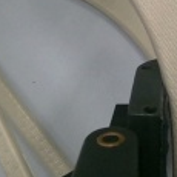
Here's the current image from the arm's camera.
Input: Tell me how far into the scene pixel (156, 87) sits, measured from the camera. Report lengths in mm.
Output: About 78 millimetres.
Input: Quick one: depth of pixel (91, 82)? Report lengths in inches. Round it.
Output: About 5 inches.
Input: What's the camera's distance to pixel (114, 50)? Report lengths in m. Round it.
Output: About 0.13 metres.
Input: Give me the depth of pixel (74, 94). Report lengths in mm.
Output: About 125 millimetres.
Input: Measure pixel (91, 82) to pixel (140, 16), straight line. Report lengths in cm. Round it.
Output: About 6 centimetres.
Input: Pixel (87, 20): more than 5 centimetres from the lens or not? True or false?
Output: True.
